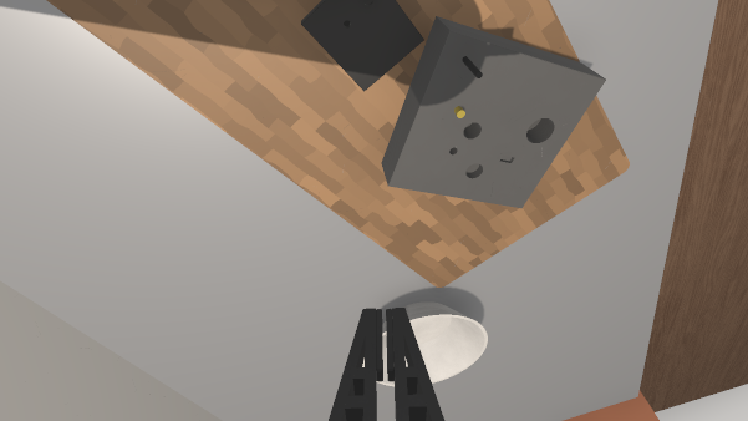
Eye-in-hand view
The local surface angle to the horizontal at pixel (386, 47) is 0 deg.
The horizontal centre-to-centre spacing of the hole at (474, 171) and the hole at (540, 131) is 7 cm.
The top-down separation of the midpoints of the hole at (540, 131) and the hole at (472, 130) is 6 cm.
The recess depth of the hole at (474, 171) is 1 cm.
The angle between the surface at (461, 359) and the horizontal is 53 deg.
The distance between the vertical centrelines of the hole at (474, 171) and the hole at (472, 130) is 4 cm.
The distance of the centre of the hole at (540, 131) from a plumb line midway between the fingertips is 20 cm.
